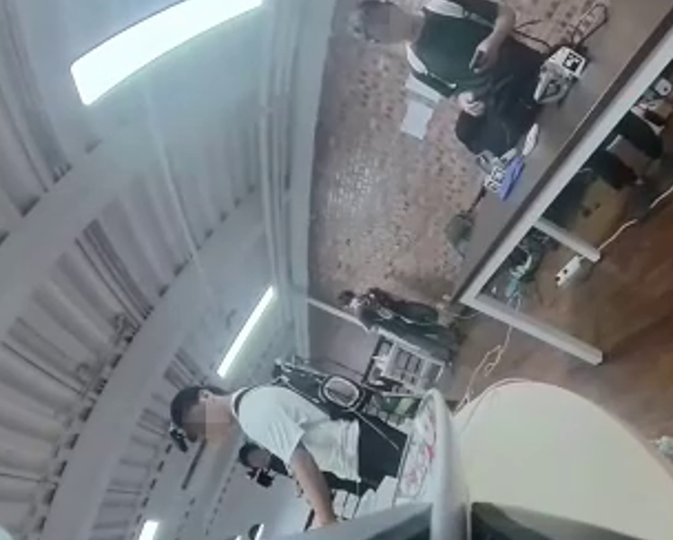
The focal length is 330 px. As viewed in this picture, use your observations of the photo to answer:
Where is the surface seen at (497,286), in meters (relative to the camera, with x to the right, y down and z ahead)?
(1.530, 0.121, 3.009)

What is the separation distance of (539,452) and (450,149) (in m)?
2.73

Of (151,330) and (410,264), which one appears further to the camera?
(410,264)

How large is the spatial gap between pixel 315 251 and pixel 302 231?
0.31m

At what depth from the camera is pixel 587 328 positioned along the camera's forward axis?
3.999ft

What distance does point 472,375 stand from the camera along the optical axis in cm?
264.3

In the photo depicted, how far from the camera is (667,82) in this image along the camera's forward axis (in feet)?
3.63

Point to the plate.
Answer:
(446, 494)

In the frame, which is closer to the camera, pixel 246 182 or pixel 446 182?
pixel 446 182

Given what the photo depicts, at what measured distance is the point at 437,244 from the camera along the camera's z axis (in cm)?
337.4

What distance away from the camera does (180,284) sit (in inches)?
121.25

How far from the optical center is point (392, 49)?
231.8 centimetres

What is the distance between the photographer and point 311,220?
403.4cm

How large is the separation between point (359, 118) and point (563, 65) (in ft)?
7.32

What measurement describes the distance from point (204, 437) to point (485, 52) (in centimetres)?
178.7

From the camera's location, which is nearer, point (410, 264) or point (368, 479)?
point (368, 479)

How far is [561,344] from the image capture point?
103.8cm

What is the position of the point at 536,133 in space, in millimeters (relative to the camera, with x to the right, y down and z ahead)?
(604, -474, 948)
